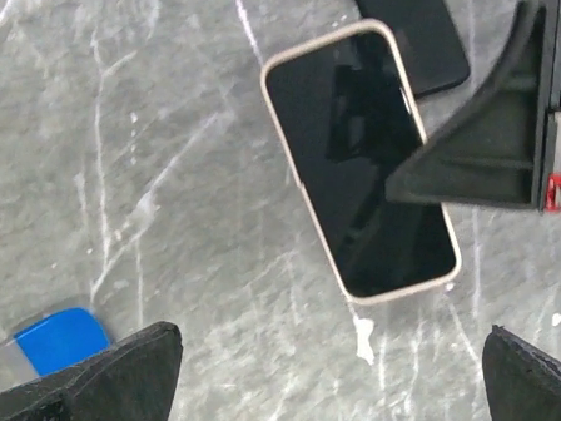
The gap from the gripper tips to the phone located at (336,90) is around 18.3 cm.
